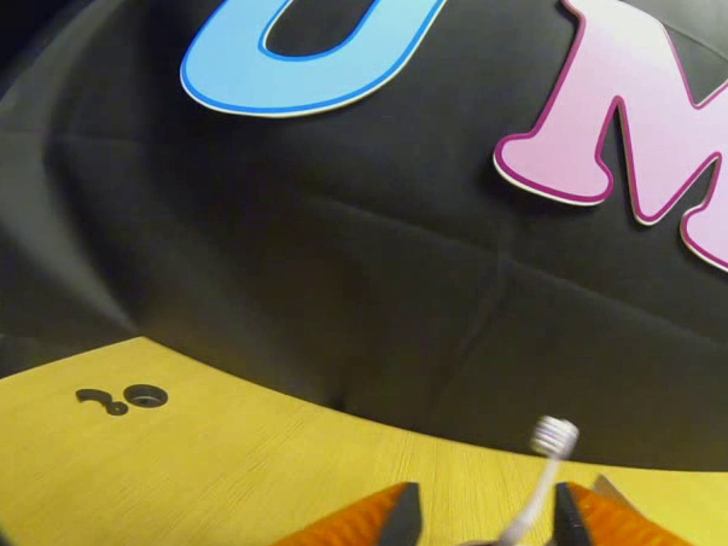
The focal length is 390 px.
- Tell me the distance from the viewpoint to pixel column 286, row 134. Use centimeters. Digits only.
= 36.5
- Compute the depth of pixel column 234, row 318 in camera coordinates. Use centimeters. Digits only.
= 44.2
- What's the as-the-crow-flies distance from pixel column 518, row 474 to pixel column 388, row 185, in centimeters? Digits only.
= 37.8
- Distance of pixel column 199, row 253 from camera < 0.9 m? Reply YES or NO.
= YES
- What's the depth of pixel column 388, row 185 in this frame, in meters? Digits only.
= 0.355
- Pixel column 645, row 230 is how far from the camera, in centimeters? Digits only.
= 30.0
